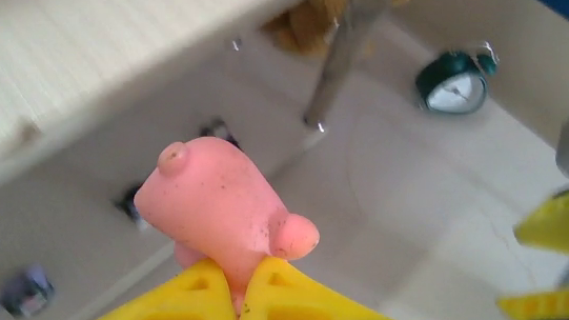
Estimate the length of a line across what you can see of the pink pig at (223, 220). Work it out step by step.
Physical span ≈ 3.1 cm
Edges: (160, 154), (261, 259)
Span in pixels = sqrt((261 - 160)^2 + (259 - 154)^2) = 146 px
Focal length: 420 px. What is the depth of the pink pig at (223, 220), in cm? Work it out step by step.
Distance from the camera = focal length * physical span / span in pixels = 420 * 3.1 / 146 = 8.9 cm
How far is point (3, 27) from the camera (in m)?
0.18
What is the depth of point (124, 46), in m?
0.18
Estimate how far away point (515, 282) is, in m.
0.51
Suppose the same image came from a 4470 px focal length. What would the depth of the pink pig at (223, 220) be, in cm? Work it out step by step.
Distance from the camera = focal length * physical span / span in pixels = 4470 * 3.1 / 146 = 94.9 cm
